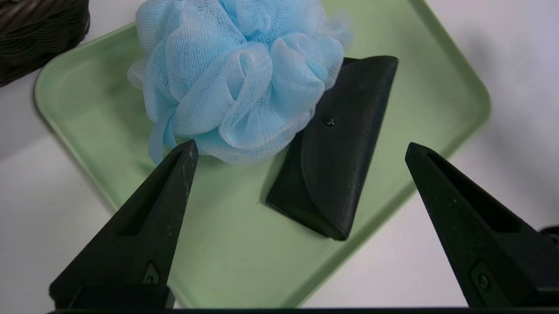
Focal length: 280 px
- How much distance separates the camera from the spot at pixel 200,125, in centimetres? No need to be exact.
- 17 centimetres
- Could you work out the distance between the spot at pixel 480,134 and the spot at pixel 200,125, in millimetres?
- 330 millimetres
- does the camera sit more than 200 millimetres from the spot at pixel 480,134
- yes
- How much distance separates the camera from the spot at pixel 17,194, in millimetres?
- 200 millimetres
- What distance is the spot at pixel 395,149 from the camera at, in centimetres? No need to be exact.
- 29 centimetres
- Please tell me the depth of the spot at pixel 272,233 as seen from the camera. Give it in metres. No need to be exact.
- 0.24 metres
